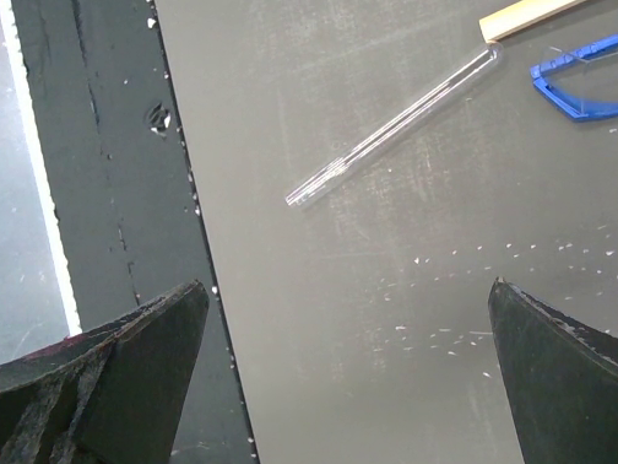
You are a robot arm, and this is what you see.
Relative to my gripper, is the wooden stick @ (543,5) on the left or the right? right
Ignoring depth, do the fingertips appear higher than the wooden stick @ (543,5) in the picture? no
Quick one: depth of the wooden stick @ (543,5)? approx. 0.247 m
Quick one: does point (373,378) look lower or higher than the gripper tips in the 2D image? lower
